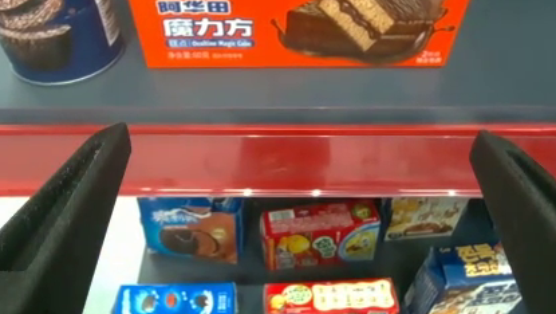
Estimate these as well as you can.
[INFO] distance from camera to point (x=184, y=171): 9.4 inches.
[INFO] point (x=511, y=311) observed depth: 21.7 inches.
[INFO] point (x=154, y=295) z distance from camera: 19.4 inches.
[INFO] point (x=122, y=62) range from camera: 10.2 inches.
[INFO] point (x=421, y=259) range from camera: 24.1 inches.
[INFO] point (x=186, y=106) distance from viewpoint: 9.2 inches.
